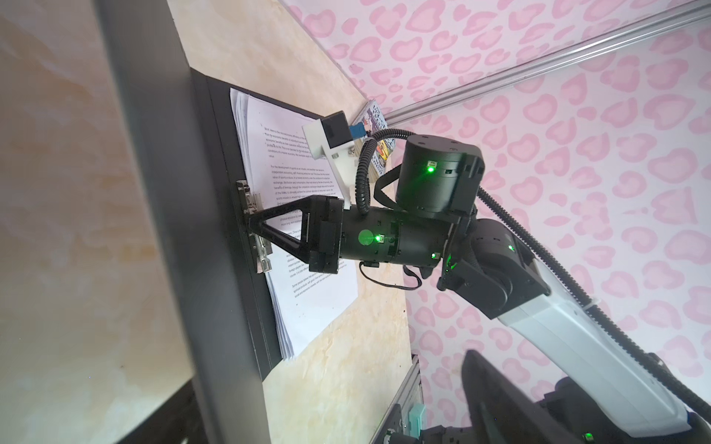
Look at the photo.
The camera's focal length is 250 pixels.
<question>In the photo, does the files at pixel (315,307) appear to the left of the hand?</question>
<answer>yes</answer>
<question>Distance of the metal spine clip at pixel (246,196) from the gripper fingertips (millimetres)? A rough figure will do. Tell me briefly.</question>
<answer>My estimate: 234 mm.</answer>
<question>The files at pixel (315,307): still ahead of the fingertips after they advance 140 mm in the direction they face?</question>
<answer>yes</answer>
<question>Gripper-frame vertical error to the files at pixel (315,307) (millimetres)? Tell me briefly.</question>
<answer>It's 180 mm down in the gripper's frame.</answer>
